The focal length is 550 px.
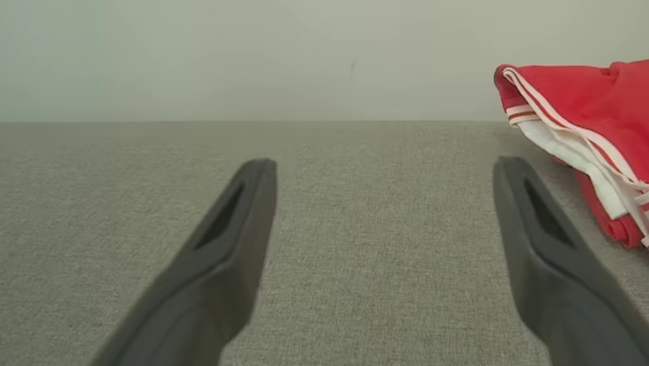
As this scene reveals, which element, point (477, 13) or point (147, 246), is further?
point (477, 13)

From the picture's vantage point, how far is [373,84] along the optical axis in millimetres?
601

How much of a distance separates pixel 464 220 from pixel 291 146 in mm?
161

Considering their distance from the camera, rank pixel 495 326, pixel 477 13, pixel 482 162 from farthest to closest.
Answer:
1. pixel 477 13
2. pixel 482 162
3. pixel 495 326

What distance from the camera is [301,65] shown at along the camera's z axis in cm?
60.6

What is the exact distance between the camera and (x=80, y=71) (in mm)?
669

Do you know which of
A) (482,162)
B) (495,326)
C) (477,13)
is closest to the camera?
(495,326)

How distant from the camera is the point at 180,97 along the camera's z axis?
2.160 ft

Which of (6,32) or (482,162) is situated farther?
(6,32)

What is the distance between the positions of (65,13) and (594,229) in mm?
599

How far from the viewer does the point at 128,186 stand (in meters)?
0.388

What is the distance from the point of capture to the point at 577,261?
0.255ft

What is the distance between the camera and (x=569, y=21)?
0.519 m

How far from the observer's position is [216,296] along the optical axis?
3.36 inches

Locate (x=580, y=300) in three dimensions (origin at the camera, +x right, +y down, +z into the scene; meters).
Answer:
(0.035, 0.016, 0.073)

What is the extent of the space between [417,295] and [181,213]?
15.9cm

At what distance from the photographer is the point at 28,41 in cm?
66.4

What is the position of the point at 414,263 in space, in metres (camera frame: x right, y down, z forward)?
(0.047, 0.042, 0.288)

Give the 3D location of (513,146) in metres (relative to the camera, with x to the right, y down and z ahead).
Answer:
(0.141, -0.026, 0.397)

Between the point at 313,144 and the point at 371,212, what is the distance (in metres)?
0.111

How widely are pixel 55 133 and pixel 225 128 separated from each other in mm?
149

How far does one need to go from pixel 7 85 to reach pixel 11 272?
0.469 m

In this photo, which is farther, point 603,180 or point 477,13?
point 477,13
